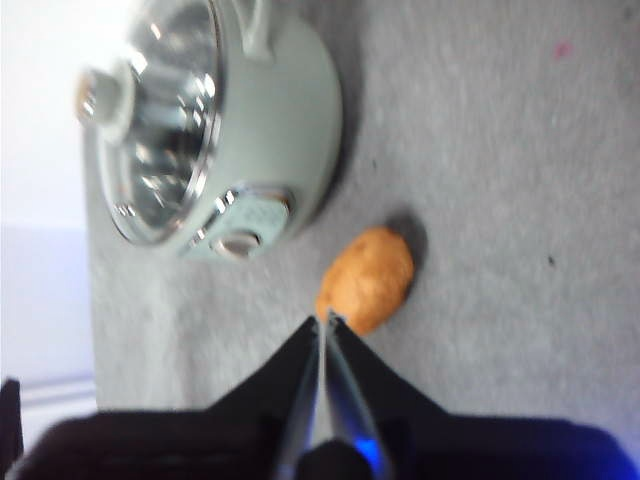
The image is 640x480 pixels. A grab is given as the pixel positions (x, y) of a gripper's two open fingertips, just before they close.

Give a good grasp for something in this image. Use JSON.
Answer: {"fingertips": [[340, 250], [414, 314]]}

